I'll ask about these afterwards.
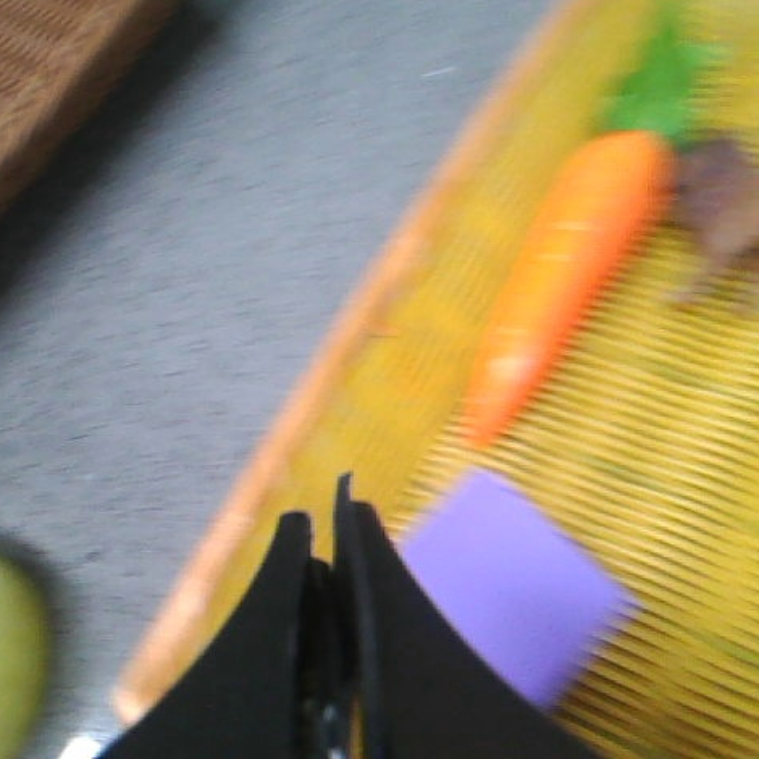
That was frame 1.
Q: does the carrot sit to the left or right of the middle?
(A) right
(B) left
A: (A)
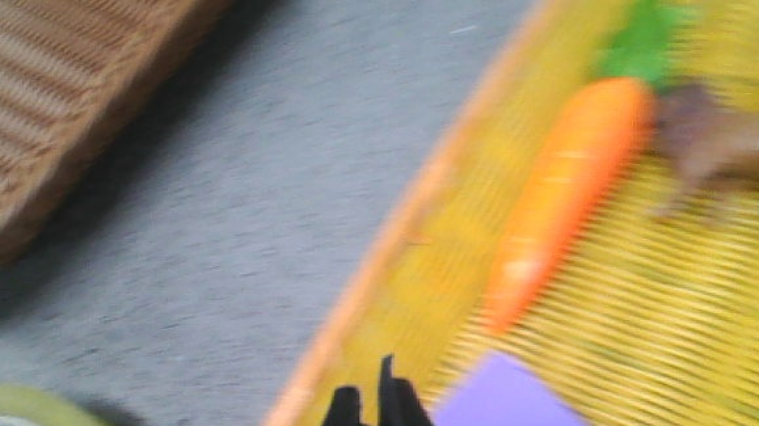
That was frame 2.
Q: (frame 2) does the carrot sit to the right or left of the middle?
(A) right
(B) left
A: (A)
